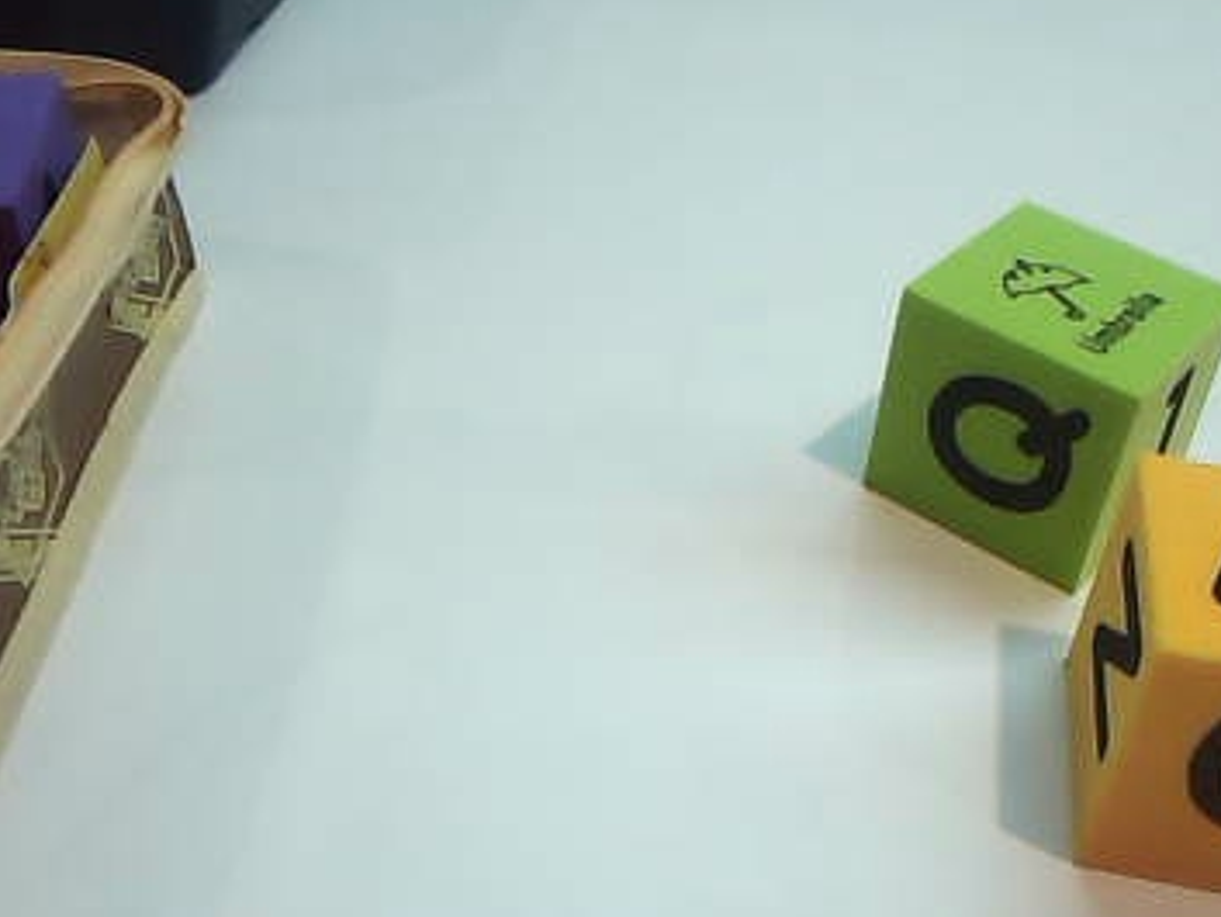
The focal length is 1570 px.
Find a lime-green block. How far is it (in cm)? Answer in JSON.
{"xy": [1056, 351], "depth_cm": 29.2}
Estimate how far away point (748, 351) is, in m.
0.367
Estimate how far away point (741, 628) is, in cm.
29.6
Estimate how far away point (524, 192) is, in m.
0.412
